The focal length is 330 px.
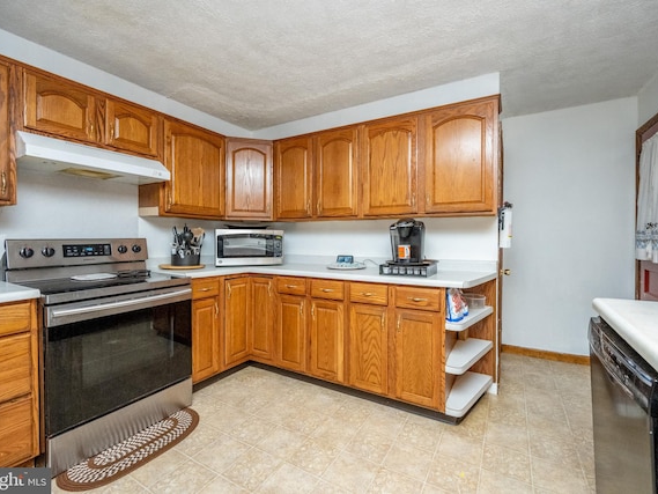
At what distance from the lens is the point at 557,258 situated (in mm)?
3010

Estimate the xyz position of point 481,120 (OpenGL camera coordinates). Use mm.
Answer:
(1040, 856, -2192)

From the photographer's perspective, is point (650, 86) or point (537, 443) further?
point (650, 86)

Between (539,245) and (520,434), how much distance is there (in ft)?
6.14

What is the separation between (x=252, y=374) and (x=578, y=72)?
338 centimetres

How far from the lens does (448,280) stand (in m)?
1.96

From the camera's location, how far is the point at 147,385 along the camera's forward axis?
2033 mm

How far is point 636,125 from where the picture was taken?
2656 mm

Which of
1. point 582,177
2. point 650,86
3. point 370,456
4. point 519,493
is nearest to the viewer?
point 519,493

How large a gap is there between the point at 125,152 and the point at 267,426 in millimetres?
2039

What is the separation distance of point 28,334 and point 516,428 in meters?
2.68

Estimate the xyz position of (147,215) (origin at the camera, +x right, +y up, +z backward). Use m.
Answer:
(-1.45, 0.25, -2.69)

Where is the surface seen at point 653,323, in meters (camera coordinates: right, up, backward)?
(1.04, -0.24, -1.01)

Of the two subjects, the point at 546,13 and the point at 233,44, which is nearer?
the point at 546,13

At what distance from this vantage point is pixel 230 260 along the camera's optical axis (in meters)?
2.86

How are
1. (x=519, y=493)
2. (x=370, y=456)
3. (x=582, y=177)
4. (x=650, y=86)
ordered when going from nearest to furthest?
(x=519, y=493)
(x=370, y=456)
(x=650, y=86)
(x=582, y=177)

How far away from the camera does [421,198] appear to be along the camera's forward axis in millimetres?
2411

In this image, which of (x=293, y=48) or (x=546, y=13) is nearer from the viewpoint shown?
(x=546, y=13)

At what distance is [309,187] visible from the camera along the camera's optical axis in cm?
295

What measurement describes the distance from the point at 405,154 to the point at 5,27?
2.50 meters

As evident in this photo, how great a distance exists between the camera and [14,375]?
157cm

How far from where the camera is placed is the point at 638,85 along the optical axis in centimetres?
245

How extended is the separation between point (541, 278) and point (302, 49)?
9.46ft
